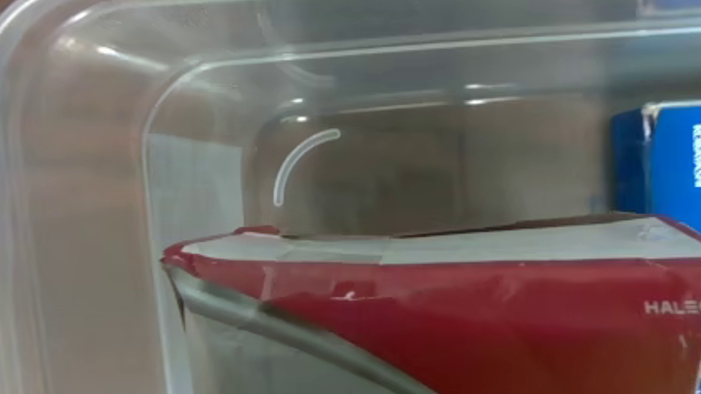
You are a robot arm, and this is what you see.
| further back: the spot at [641, 186] or the spot at [591, 54] | The spot at [591, 54]. |
| the spot at [207, 331]/the spot at [403, 131] farther from lens | The spot at [403, 131]. |
| the spot at [146, 296] depth value | 187 millimeters. |
| the spot at [538, 127] range from camera | 171 millimeters. |
